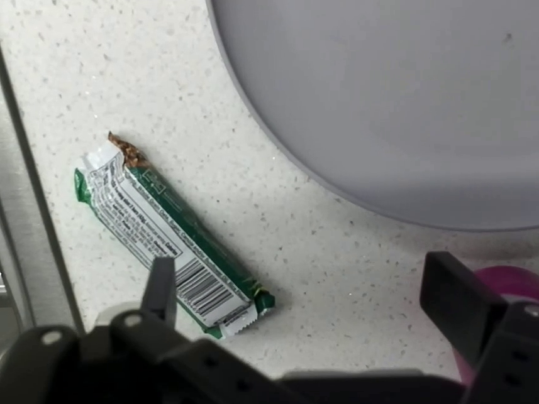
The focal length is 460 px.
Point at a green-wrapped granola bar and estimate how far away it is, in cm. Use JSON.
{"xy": [146, 214], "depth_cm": 24.5}
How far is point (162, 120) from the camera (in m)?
0.25
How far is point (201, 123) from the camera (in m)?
0.25
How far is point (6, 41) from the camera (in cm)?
24.8
